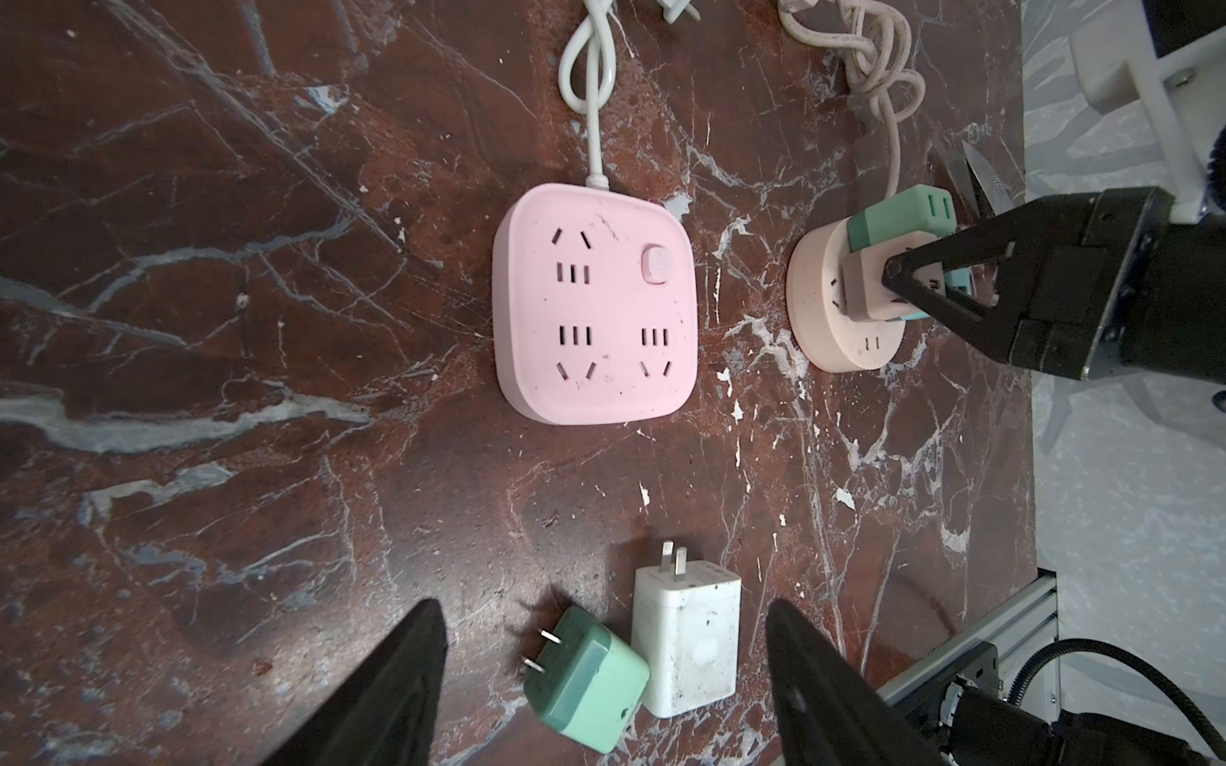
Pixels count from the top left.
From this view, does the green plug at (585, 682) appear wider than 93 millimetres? No.
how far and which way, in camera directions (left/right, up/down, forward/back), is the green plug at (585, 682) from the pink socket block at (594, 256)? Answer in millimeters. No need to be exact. left: 4, then down: 175, then back: 1
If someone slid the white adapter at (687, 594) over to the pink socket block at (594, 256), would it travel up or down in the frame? up
